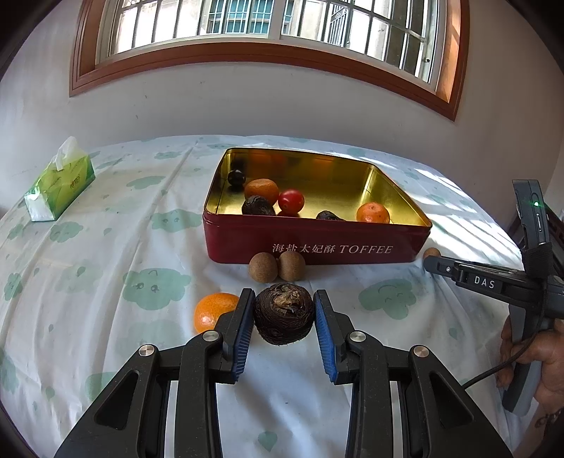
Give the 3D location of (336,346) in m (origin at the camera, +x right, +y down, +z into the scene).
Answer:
(0.020, 0.041, 0.073)

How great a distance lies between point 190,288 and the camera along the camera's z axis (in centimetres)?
16.3

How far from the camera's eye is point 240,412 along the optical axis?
9.8cm

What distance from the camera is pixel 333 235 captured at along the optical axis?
0.589 feet

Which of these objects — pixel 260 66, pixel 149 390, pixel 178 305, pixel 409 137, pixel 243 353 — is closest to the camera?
pixel 149 390

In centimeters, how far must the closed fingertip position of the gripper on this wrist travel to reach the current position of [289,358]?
4.6

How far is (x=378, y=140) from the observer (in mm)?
674

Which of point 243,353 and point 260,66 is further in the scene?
point 260,66

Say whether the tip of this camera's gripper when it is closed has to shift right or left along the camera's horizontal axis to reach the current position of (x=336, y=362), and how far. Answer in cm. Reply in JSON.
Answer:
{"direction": "right", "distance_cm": 2.0}

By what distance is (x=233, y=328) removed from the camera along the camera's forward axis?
8.5 centimetres

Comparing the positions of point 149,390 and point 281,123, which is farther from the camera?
point 281,123

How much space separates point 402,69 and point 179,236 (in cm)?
96.0

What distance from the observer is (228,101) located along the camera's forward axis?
0.548 meters

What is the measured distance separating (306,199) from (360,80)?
22.17 inches

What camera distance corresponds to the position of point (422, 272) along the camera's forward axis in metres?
0.211

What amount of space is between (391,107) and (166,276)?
815mm

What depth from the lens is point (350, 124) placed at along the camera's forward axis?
63.3 centimetres

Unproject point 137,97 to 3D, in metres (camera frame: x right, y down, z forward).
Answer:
(-0.469, -0.457, 0.468)

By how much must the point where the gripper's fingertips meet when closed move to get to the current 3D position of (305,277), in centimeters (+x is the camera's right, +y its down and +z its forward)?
(2.0, -0.1, 5.8)

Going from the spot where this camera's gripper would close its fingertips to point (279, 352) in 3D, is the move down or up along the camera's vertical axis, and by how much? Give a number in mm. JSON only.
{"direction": "down", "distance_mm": 43}

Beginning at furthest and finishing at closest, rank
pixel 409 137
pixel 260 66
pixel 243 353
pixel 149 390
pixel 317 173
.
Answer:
pixel 409 137
pixel 260 66
pixel 317 173
pixel 243 353
pixel 149 390

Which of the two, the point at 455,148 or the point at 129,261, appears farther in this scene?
the point at 455,148

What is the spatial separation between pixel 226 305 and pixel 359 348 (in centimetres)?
8.5

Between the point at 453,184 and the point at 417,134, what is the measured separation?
0.859 feet

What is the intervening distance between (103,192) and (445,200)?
0.701 metres

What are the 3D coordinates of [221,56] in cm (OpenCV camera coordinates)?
(-17.8, -52.8, 44.6)

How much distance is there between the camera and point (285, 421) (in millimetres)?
96
